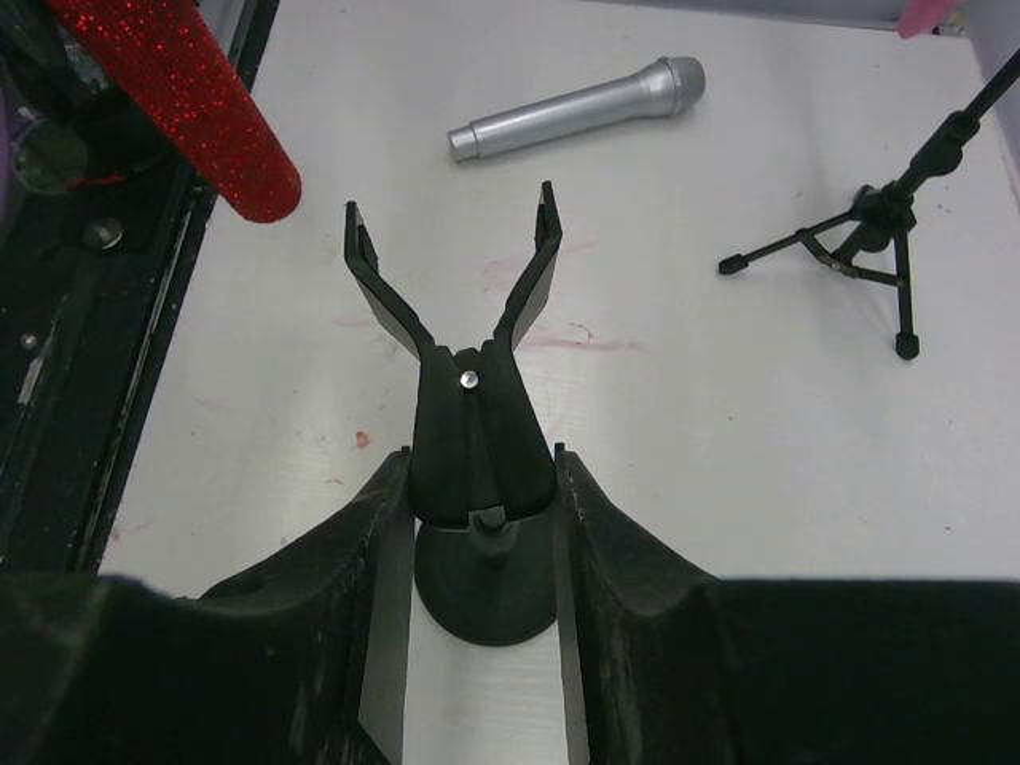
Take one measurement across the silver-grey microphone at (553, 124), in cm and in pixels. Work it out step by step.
True span ≈ 23.0 cm
Opposite edges: (455, 157), (703, 74)
Apparent span = √((703 − 455)² + (157 − 74)²) = 262 px
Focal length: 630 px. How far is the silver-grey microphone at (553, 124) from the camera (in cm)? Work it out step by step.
Depth = focal length × true span / apparent span = 630 × 23.0 / 262 = 55.3 cm
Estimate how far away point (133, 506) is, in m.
0.43
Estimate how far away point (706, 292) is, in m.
0.51
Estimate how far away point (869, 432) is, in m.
0.47
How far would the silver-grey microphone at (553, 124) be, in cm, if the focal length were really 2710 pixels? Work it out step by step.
Depth = focal length × true span / apparent span = 2710 × 23.0 / 262 = 237.9 cm
